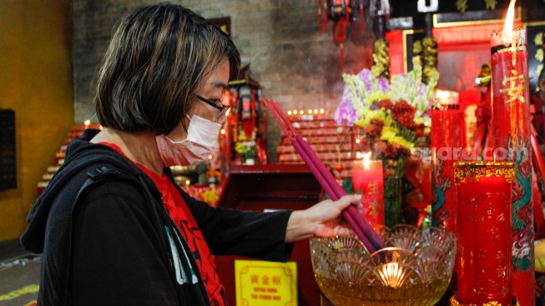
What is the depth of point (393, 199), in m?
1.328
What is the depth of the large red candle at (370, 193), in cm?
116.7
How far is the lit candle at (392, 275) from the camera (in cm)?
70.4
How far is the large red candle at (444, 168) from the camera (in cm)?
103.9
